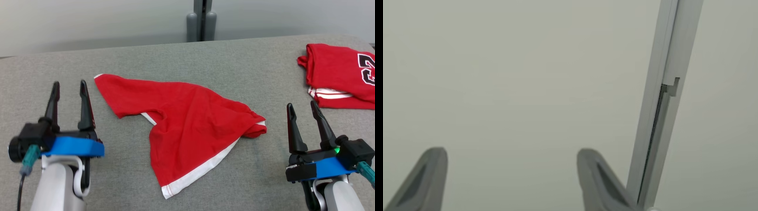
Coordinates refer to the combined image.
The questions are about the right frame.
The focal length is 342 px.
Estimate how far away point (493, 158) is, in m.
0.639
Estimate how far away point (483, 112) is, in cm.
60.7
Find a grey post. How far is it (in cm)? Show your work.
Position in the image: (677, 34)
Edge pixels: (651, 45), (690, 52)
Size in the image = √((690 − 651)² + (52 − 45)²) = 40 px
Real size ≈ 7.0 cm
Distance from the camera = focal length × real size / size in the image = 342 × 7.0 / 40 = 59.9 cm
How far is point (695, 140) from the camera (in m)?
0.641
